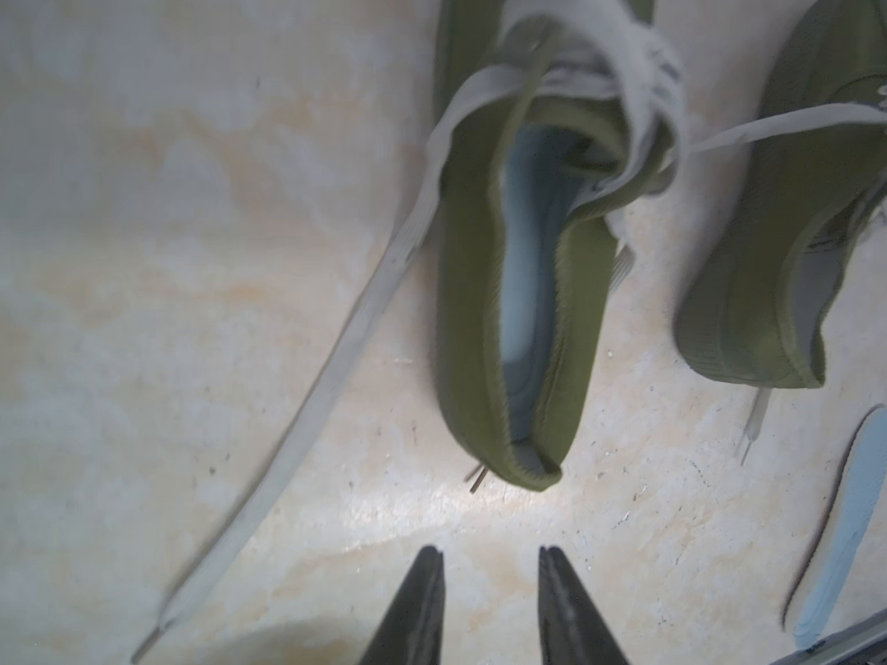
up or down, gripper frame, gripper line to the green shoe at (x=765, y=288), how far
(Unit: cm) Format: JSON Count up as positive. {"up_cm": 2.0}
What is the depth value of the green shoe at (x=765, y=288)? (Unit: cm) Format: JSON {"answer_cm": 20.5}
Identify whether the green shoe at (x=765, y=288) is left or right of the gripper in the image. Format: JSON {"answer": "right"}
